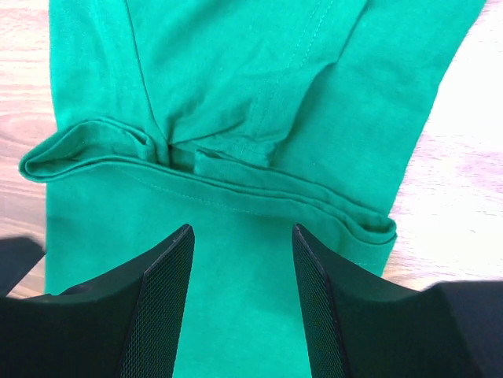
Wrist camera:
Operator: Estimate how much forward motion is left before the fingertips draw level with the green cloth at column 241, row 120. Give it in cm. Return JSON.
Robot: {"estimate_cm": 5.3}
